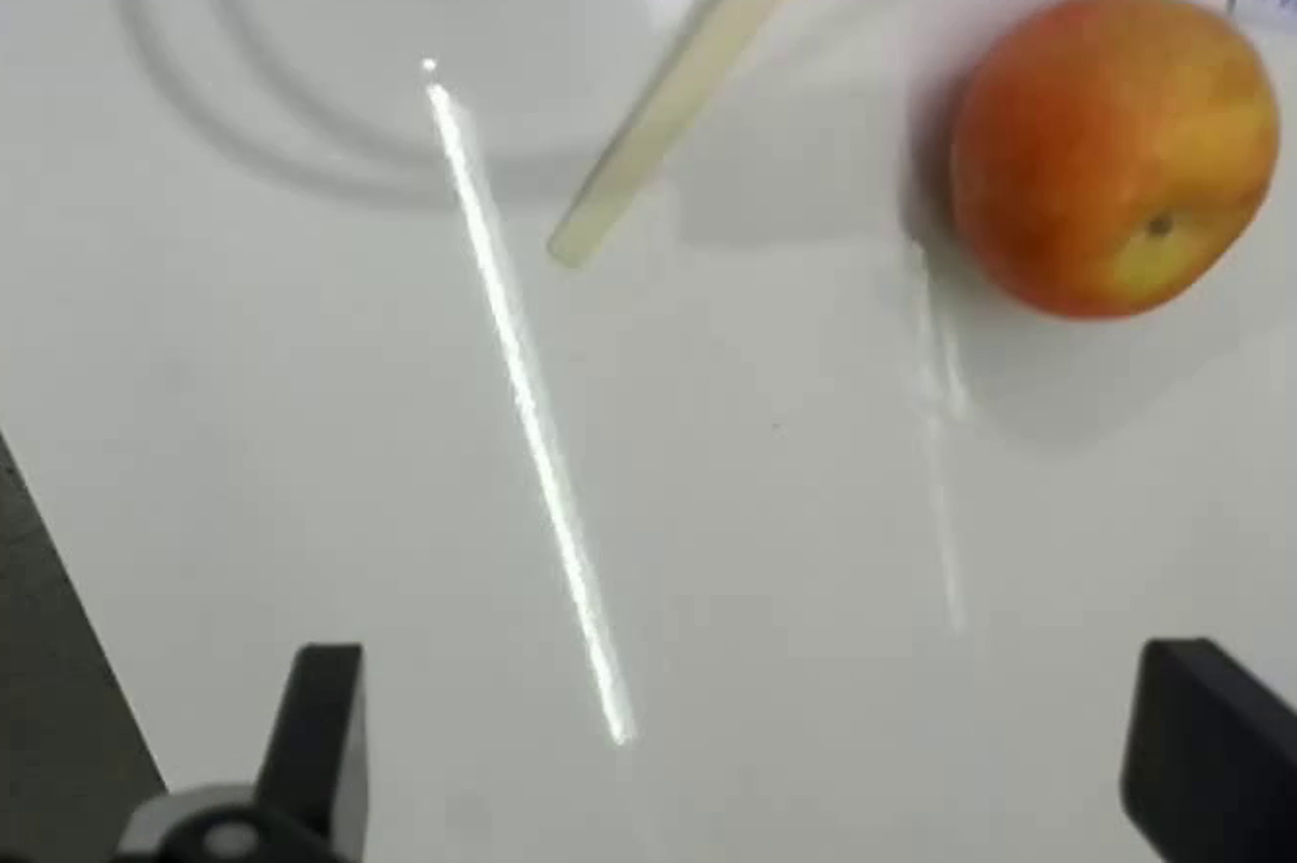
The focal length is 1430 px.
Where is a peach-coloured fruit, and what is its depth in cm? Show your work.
Pixel: (1111, 154)
Edge pixels: (995, 37), (1218, 260)
Size in pixels = √((1218 - 995)² + (260 - 37)²) = 315 px
True size ≈ 7.6 cm
Distance = focal length · true size / size in pixels = 1430 · 7.6 / 315 = 34.5 cm
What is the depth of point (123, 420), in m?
0.38
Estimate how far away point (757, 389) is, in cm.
40.3
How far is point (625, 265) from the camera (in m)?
0.38
